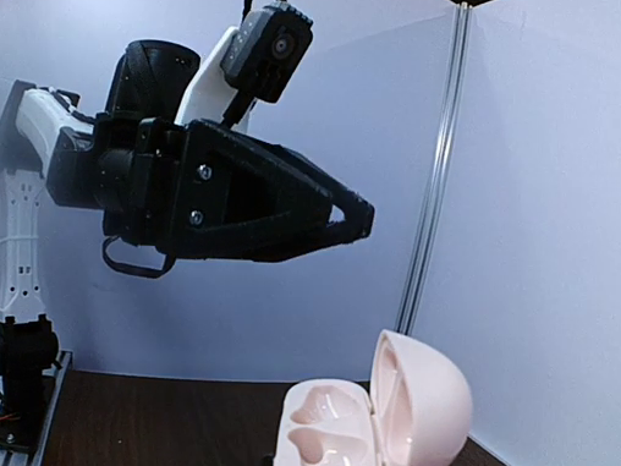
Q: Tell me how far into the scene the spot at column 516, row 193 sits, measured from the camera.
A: 71.8 centimeters
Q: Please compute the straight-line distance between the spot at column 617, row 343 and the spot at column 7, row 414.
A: 87.3 centimeters
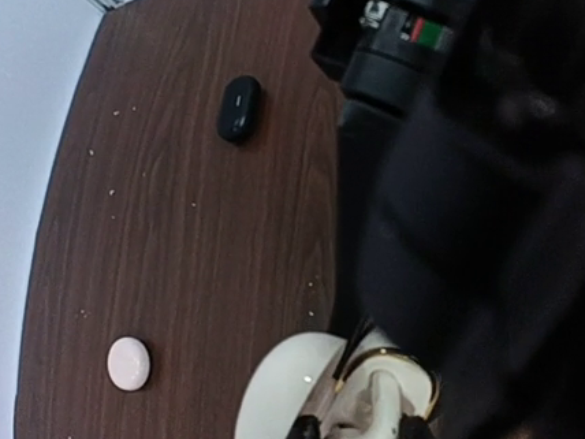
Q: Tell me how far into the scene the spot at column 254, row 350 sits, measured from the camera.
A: 35.3 centimeters
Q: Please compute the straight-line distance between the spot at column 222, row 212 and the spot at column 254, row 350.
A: 12.6 centimeters
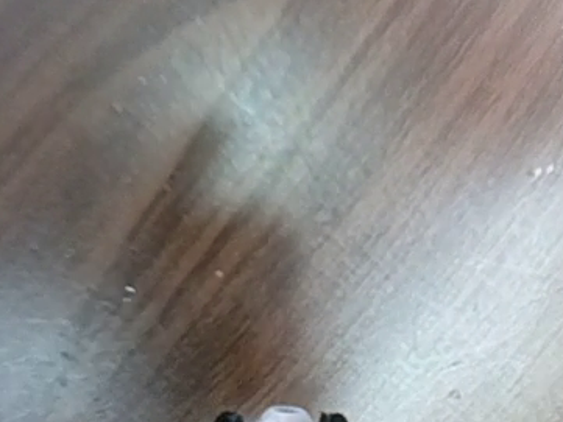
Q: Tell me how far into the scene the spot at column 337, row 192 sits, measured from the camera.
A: 12.9 centimeters
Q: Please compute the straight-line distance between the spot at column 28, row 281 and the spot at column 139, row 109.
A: 5.3 centimeters
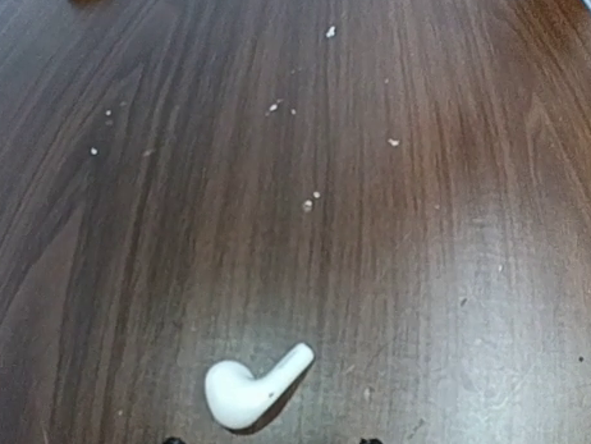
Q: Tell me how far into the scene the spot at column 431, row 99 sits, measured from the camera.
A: 17.3 centimeters
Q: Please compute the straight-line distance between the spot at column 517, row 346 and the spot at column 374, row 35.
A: 15.5 centimeters
